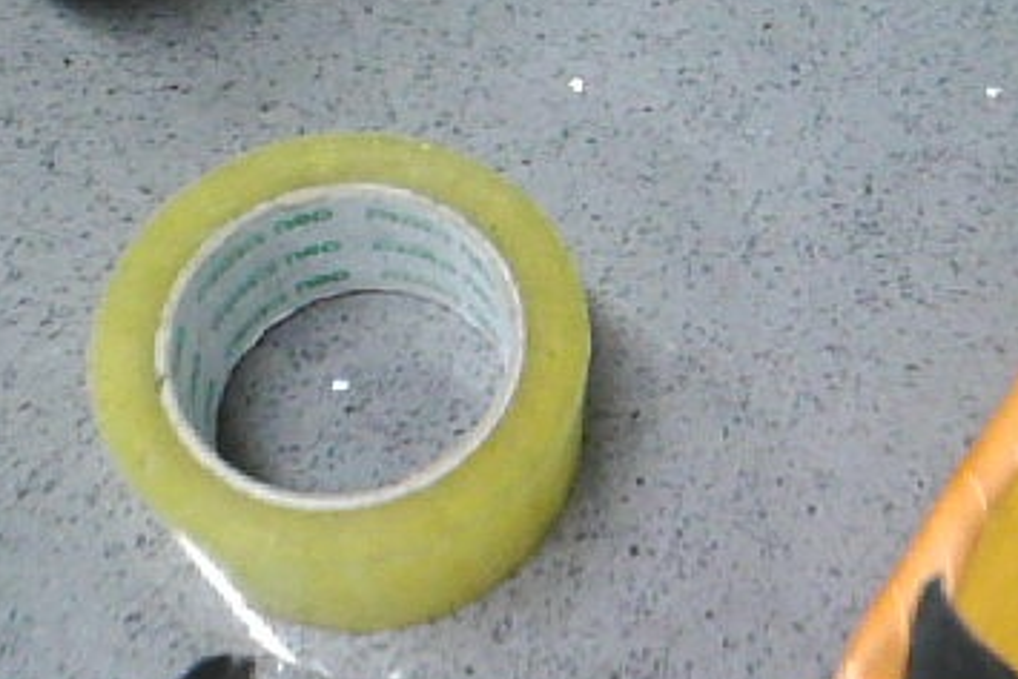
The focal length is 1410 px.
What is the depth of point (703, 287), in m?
0.376
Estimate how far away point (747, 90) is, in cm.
40.4
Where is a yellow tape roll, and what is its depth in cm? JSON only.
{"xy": [311, 222], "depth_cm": 34.1}
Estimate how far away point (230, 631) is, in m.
0.336
